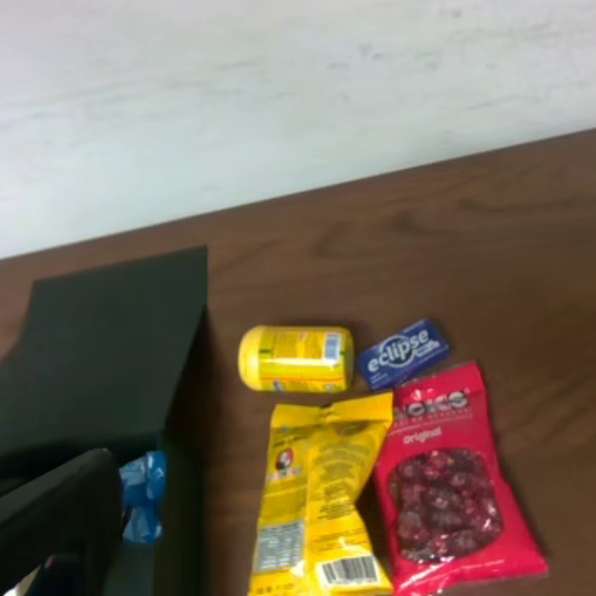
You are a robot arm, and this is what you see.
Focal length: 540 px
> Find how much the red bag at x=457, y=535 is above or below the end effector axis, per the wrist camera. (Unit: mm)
242 mm down
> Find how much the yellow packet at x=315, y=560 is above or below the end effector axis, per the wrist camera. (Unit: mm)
248 mm down
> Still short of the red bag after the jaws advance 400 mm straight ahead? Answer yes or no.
no
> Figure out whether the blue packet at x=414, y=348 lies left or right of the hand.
right
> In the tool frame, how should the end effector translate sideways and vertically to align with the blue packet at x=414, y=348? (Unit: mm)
33 mm right, then 168 mm down
